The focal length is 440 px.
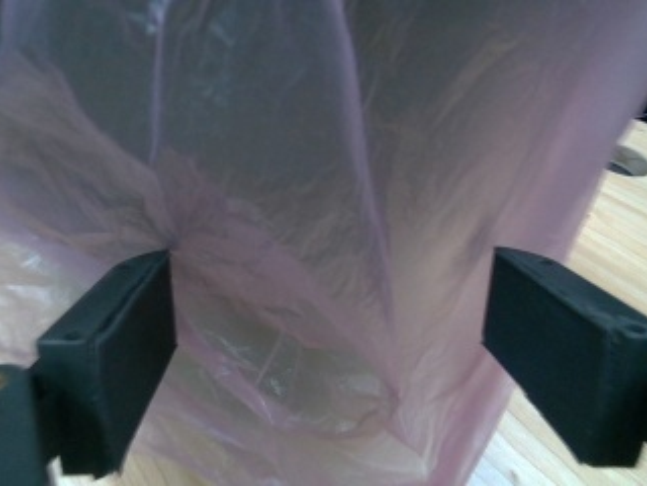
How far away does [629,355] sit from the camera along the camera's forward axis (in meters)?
0.065

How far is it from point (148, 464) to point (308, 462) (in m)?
0.065

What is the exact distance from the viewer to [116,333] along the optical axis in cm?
6.6

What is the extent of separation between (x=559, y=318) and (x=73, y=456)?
81 millimetres

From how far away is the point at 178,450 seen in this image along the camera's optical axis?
17.4 cm

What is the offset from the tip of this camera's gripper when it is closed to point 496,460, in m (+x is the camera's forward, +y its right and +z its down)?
(0.080, 0.073, 0.087)

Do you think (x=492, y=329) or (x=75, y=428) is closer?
(x=75, y=428)

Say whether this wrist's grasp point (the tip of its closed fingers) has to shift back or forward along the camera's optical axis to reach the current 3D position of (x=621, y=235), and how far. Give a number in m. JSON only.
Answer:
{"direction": "forward", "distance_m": 0.194}

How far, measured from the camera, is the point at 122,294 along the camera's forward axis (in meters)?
0.074

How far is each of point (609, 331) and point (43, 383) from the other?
8.2 centimetres

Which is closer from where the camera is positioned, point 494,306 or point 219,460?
point 494,306

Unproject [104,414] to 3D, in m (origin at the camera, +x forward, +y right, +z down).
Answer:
(0.063, -0.032, 0.025)

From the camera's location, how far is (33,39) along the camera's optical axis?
0.264ft

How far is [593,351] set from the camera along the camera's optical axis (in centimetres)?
6.9

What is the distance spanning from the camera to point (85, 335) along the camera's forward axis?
6.1cm

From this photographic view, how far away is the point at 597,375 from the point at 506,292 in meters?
0.025

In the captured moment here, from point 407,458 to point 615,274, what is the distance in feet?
0.610

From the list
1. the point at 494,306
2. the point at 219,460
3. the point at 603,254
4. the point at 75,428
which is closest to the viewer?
the point at 75,428

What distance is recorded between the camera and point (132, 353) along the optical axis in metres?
0.072

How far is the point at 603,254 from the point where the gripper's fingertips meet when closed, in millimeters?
252

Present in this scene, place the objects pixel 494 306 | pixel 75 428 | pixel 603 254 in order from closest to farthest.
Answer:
pixel 75 428 < pixel 494 306 < pixel 603 254

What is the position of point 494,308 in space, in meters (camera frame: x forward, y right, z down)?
(0.095, 0.036, 0.014)

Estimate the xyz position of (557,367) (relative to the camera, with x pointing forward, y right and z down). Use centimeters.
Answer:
(7.7, 4.0, 2.1)

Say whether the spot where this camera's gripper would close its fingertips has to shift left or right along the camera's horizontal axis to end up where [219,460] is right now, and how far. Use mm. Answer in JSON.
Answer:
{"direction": "left", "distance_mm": 43}

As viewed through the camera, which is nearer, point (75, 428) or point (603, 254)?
point (75, 428)

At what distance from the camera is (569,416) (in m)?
0.074
